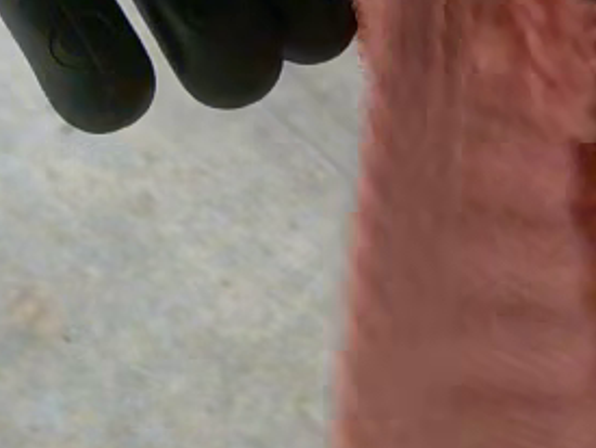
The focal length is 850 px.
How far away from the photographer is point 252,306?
675 millimetres

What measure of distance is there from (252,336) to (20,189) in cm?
20.9

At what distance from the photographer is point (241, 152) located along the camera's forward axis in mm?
680

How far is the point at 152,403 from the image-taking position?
0.66 metres

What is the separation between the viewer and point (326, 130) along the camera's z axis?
692mm

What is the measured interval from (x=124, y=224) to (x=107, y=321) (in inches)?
2.90

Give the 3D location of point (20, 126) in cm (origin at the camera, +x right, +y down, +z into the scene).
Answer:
(-21.2, -7.5, 65.3)

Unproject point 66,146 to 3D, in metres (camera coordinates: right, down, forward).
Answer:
(-0.178, -0.061, 0.658)

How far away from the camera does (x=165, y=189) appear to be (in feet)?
2.19

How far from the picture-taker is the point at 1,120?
0.65 metres

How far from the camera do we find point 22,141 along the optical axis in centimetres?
65.3

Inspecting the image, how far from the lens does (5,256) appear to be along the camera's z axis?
64.7 centimetres

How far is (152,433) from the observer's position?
65.9cm

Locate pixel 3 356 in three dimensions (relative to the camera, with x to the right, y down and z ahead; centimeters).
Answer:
(-21.5, 9.5, 64.4)
